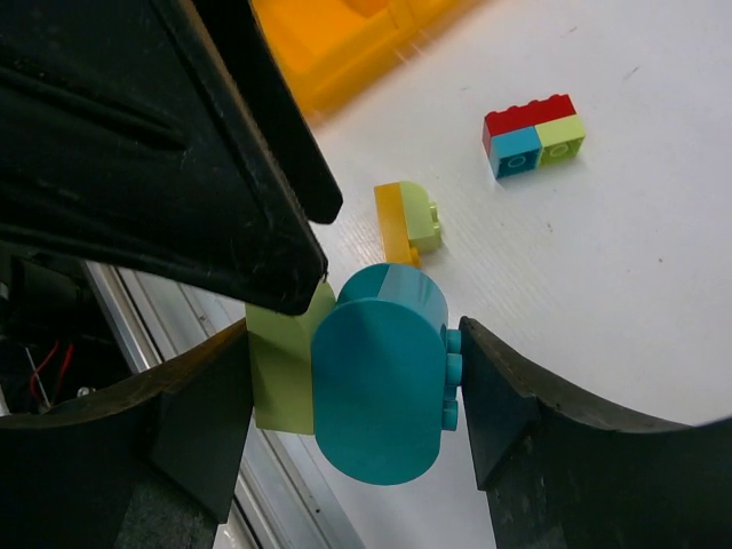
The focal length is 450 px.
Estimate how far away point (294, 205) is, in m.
0.081
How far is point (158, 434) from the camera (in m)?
0.078
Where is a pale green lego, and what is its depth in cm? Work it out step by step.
Position in the image: (420, 212)
Opposite edges: (416, 184), (427, 252)
Size in the image = sqrt((427 - 416)^2 + (252 - 184)^2) = 69 px
Physical size: about 5.0 cm
Depth = focal length * physical size / size in the image = 450 * 5.0 / 69 = 32.6 cm
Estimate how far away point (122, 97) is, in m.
0.068
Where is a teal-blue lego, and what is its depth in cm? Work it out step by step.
Position in the image: (387, 376)
Opposite edges: (383, 264), (391, 484)
Size in the image = sqrt((391 - 383)^2 + (484 - 264)^2) = 220 px
Physical size: about 6.5 cm
Depth = focal length * physical size / size in the image = 450 * 6.5 / 220 = 13.3 cm
